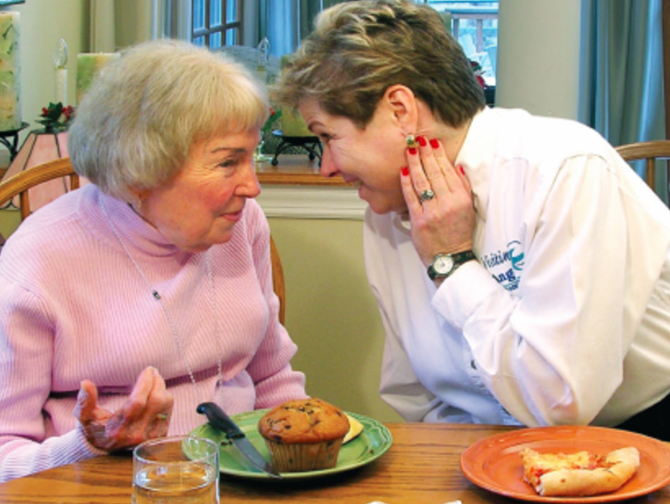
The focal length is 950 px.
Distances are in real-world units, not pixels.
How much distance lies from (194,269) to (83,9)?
1899mm

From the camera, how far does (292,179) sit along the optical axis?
82.4 inches

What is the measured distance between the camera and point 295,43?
6.08 m

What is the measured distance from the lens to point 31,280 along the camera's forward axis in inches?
51.6

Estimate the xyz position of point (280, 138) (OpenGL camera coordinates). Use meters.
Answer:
(-0.13, 0.27, -2.29)

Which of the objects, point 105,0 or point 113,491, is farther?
point 105,0

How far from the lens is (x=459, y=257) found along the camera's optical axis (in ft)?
4.46

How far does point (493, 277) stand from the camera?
53.9 inches

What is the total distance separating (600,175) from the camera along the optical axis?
1262mm

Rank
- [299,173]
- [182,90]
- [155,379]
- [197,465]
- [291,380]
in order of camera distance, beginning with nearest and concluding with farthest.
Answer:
[197,465] → [155,379] → [182,90] → [291,380] → [299,173]

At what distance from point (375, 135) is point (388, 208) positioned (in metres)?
0.14

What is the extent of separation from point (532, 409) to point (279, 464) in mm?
370

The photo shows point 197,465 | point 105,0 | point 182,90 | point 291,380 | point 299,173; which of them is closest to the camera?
point 197,465

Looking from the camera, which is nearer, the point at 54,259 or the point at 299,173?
the point at 54,259

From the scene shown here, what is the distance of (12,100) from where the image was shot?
224 centimetres

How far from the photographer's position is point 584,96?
5190mm

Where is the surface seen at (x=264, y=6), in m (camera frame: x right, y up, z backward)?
(-0.45, 1.57, -6.08)

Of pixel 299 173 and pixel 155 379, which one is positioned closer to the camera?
pixel 155 379

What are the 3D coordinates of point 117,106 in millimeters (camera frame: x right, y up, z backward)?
(-311, 208, -1358)

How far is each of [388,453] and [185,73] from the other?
0.62 m

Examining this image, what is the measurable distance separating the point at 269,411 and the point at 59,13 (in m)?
2.15

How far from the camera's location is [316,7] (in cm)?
639

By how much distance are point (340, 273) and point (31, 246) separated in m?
0.90
